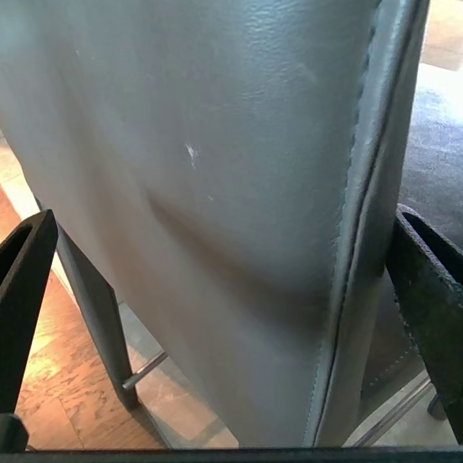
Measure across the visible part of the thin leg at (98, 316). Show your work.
True span: about 4.7 cm
Opposite edges: (85, 322), (117, 309)
Span in pixels = sqrt((117 - 85)^2 + (322 - 309)^2) = 35 px
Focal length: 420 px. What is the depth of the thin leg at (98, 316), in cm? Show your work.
Distance from the camera = focal length * true span / span in pixels = 420 * 4.7 / 35 = 56.4 cm
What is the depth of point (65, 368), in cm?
85.1
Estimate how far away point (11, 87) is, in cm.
24.2
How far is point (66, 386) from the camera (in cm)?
82.2
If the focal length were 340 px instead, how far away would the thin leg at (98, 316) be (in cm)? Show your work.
Distance from the camera = focal length * true span / span in pixels = 340 * 4.7 / 35 = 45.7 cm
